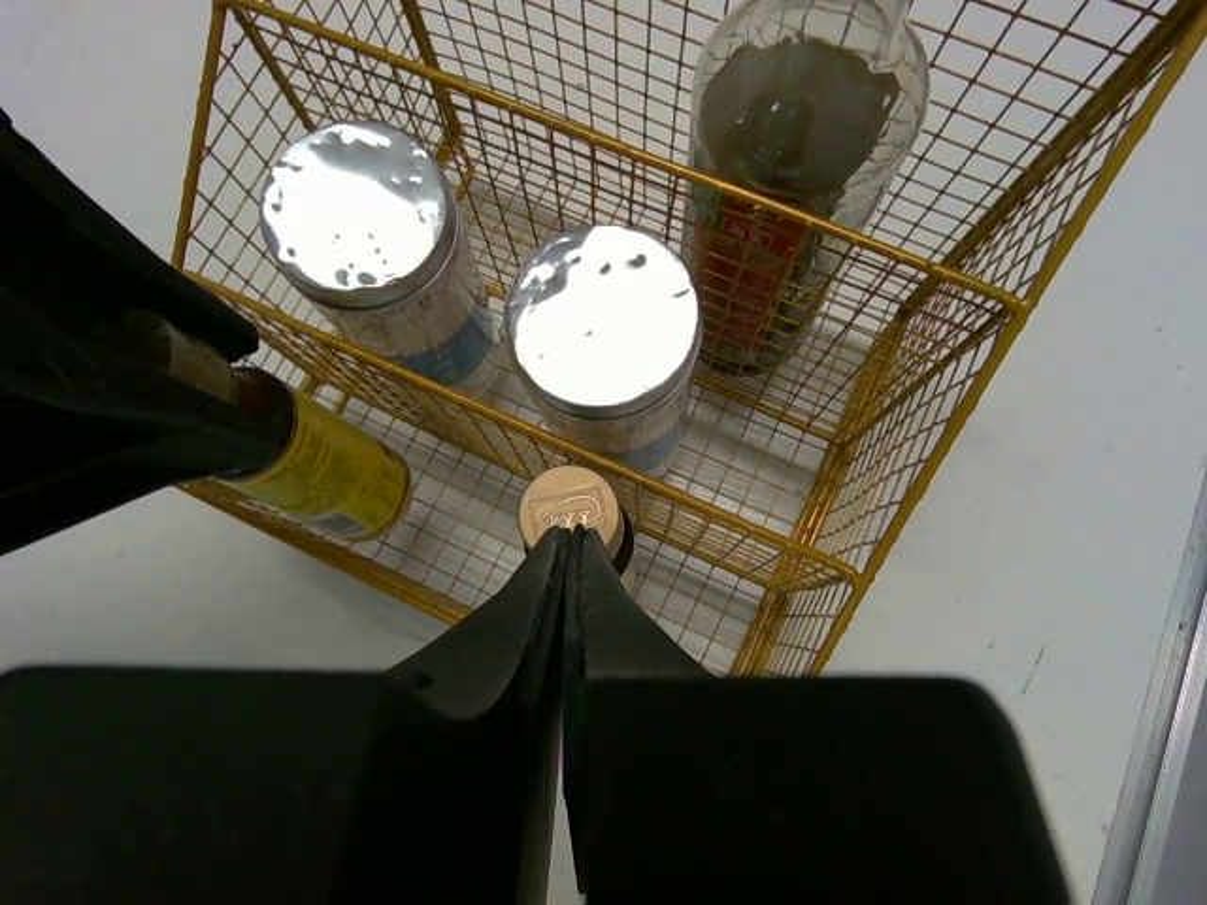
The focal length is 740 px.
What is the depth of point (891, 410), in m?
0.296
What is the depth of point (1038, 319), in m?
0.395
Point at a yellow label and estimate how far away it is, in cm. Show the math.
Position in the image: (332, 479)
Edges: (299, 519), (356, 428)
Size in pixels = √((356 − 299)² + (519 − 428)²) = 107 px
Actual size ≈ 3.8 cm
Depth = focal length × actual size / size in pixels = 740 × 3.8 / 107 = 26.3 cm
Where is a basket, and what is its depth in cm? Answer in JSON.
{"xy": [757, 575], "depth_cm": 37.5}
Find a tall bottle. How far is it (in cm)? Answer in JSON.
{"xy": [811, 93], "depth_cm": 18.7}
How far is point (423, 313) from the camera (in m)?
0.246
